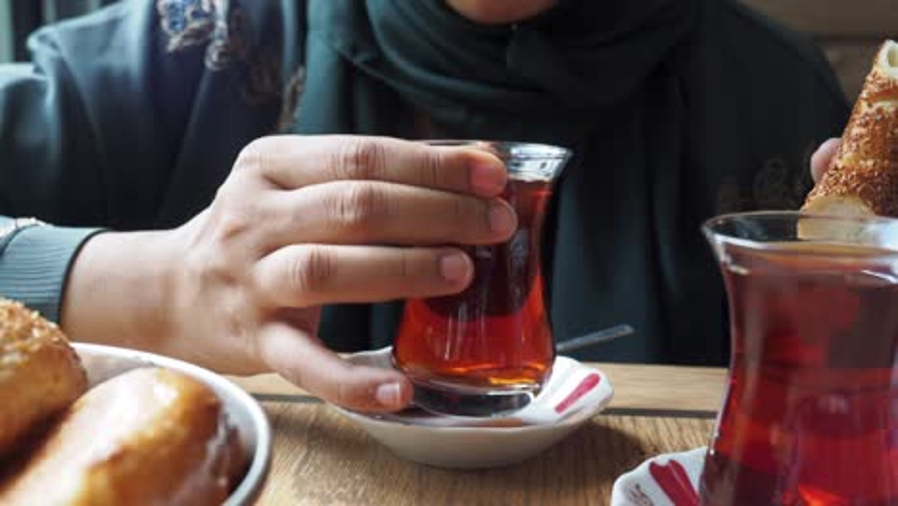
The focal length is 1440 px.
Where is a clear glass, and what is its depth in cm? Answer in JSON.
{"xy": [494, 307], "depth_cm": 49.8}
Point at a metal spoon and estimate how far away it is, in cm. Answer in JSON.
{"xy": [593, 338], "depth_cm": 61.1}
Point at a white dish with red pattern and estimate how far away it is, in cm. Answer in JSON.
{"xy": [490, 434], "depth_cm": 47.6}
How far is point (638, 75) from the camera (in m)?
0.782
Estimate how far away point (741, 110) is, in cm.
82.2
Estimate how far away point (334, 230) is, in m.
0.518
